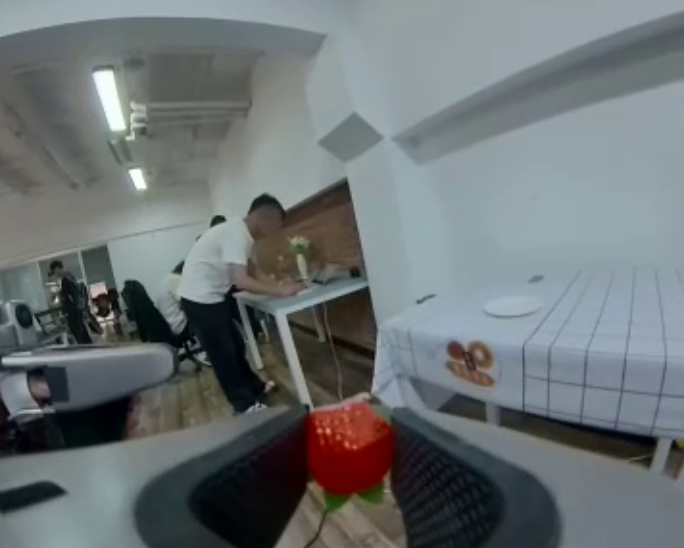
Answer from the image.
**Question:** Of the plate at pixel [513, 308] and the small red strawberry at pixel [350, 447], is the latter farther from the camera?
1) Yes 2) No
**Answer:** 2

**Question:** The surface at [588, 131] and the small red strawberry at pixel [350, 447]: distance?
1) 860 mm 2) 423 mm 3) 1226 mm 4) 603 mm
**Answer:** 3

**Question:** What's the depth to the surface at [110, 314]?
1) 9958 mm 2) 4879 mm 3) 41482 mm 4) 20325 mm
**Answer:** 2

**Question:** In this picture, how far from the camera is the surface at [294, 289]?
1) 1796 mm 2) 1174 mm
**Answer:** 1

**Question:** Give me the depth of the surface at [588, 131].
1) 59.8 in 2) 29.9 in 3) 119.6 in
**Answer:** 2

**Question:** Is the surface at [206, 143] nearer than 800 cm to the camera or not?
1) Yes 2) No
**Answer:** 1

